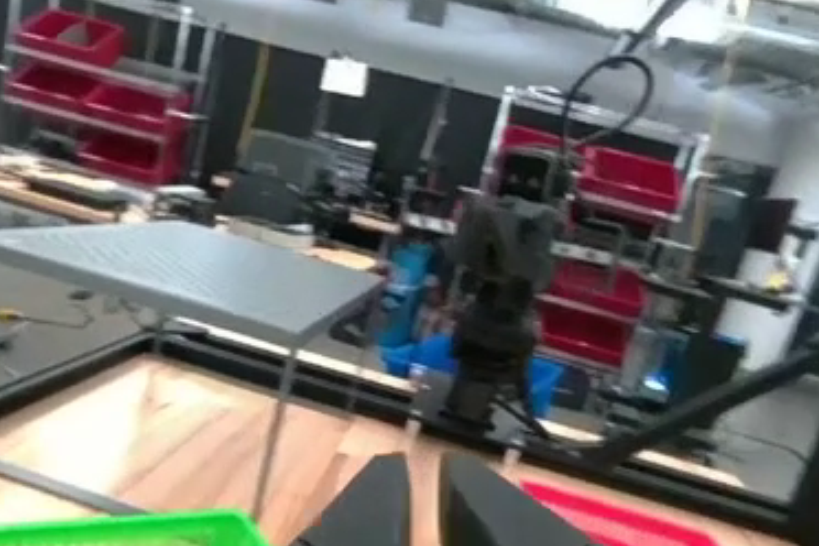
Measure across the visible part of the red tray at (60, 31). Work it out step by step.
Physical size ≈ 62.6 cm
Edges: (26, 24), (123, 50)
Size in the image = √((123 − 26)² + (50 − 24)²) = 100 px
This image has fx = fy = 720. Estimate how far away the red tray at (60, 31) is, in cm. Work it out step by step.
Depth = focal length × physical size ÷ size in the image = 720 × 62.6 ÷ 100 = 450.7 cm
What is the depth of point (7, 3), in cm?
426.1
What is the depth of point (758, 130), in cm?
383.8
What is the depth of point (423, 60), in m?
3.98
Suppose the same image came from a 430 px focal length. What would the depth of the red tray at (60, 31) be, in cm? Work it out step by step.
Depth = focal length × physical size ÷ size in the image = 430 × 62.6 ÷ 100 = 269.2 cm
